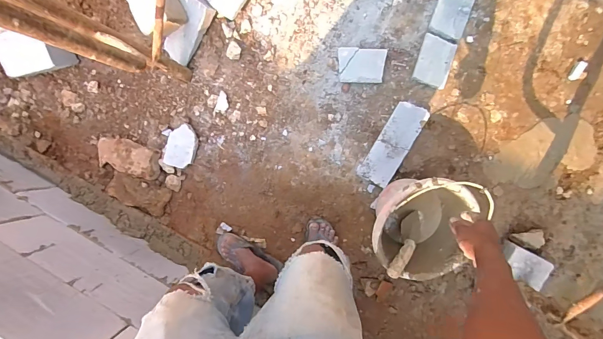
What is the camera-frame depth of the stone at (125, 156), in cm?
115.1
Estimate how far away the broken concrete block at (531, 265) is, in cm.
99.7
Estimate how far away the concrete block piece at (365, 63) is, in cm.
102.9
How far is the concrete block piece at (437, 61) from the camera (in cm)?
101.2
